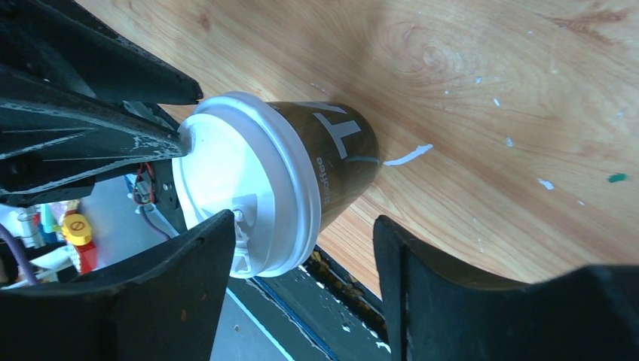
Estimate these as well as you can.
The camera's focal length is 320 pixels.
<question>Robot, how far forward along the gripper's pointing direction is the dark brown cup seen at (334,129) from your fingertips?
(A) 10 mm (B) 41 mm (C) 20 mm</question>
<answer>(B) 41 mm</answer>
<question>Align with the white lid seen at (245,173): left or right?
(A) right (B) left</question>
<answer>(B) left</answer>
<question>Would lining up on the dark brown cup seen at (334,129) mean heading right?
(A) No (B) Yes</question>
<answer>(B) Yes</answer>
